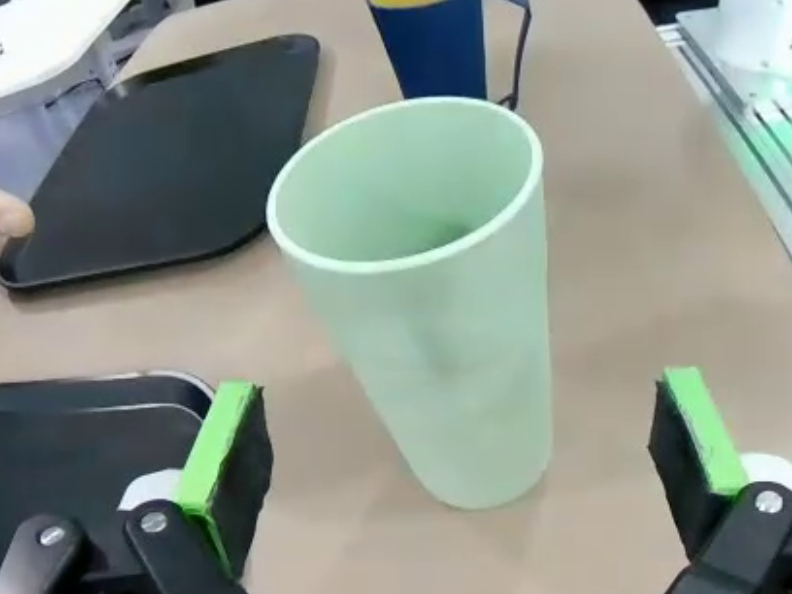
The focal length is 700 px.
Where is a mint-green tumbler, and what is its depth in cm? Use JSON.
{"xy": [408, 214], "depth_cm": 26.5}
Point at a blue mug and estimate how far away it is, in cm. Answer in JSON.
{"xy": [429, 6], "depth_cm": 43.6}
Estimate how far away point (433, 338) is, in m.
0.204
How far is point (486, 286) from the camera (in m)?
0.198
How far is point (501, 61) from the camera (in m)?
0.604
